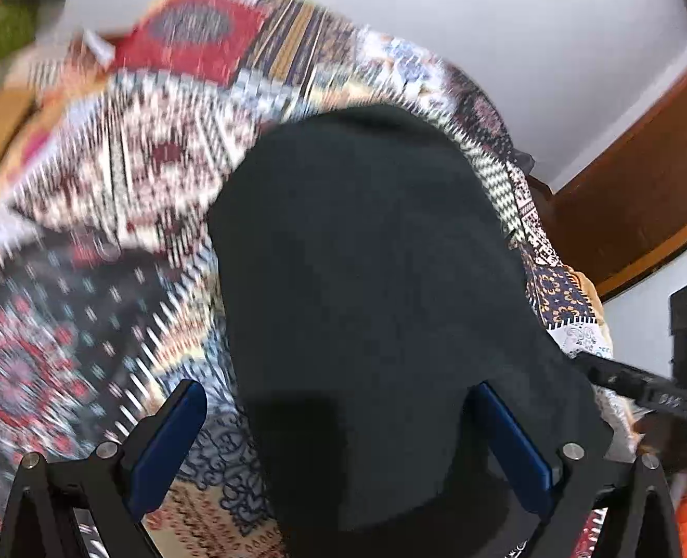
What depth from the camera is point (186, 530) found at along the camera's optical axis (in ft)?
0.38

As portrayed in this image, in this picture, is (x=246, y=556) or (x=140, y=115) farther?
(x=140, y=115)

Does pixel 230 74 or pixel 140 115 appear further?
pixel 230 74

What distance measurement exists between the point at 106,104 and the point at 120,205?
0.16m

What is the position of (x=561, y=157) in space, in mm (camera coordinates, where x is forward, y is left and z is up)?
(1642, -1442, 822)

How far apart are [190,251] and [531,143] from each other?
2011 mm

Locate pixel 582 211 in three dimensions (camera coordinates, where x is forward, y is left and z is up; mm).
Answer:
(1618, -1556, 455)

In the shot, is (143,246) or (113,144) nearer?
(143,246)

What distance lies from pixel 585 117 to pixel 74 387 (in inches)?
89.11

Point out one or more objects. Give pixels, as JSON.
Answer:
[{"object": "large black garment", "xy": [370, 321]}]

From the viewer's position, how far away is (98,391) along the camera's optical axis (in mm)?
137

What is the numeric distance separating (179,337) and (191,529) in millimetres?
115

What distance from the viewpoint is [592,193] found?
154.8 centimetres

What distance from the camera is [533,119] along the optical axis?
1403 millimetres

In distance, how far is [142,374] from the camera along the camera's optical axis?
0.507ft

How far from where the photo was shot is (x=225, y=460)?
0.15 m

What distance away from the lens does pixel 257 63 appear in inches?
13.15

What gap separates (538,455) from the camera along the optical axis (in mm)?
63
